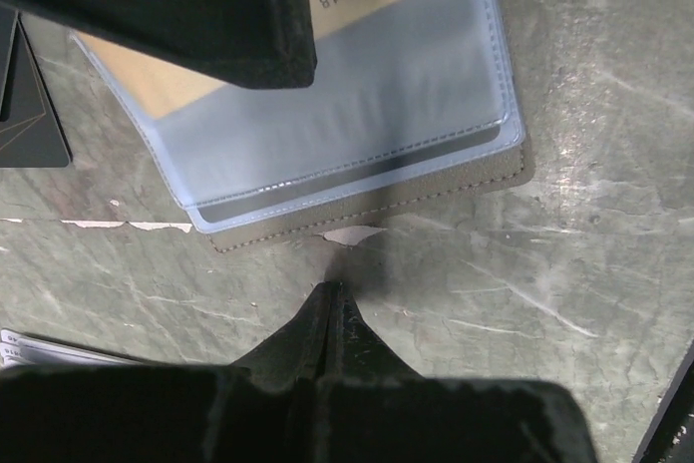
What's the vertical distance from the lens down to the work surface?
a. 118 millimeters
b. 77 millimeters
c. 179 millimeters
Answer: a.
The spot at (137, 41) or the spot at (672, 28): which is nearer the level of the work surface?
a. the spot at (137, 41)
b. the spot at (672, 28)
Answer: b.
